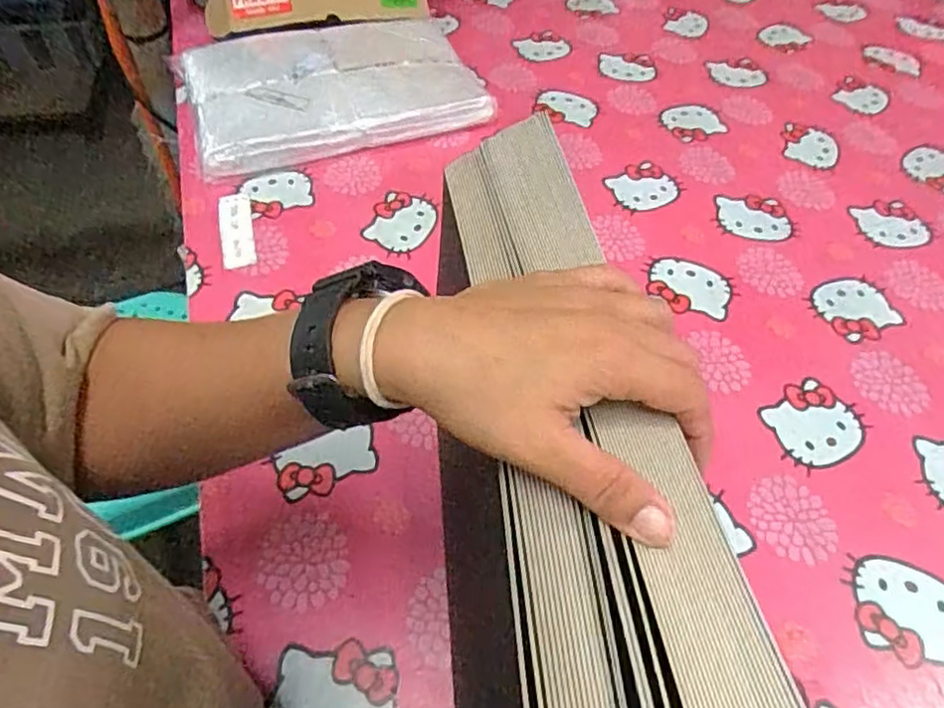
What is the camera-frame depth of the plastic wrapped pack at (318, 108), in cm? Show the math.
Edges: (196, 139), (484, 81)
True size across the line of sight ≈ 35.9 cm
Size in the image = √((484 - 196)² + (139 - 81)²) = 294 px
Focal length ≈ 650 px
Depth = focal length × true size / size in the image = 650 × 35.9 / 294 = 79.4 cm
